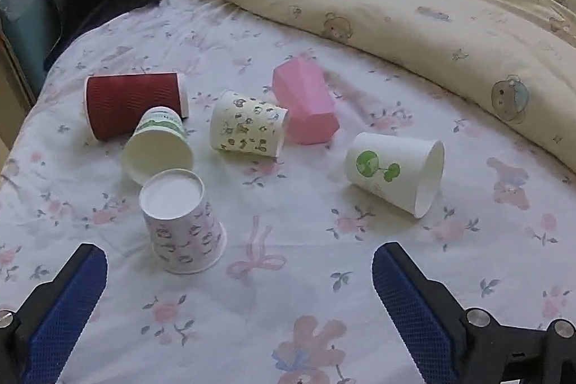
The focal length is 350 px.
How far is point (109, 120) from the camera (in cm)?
40.6
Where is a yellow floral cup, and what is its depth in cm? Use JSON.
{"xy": [248, 129], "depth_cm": 35.0}
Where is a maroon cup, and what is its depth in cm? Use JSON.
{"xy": [132, 103], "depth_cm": 40.8}
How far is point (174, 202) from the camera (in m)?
0.261
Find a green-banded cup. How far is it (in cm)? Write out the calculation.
Location: (160, 145)
Opposite edges: (122, 153), (186, 134)
Span in pixels = sqrt((186 - 122)^2 + (153 - 134)^2) = 67 px
True span: about 6.9 cm
Distance = focal length * true span / span in pixels = 350 * 6.9 / 67 = 36.0 cm
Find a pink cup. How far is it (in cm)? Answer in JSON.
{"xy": [304, 103], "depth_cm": 36.9}
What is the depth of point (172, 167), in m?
0.353
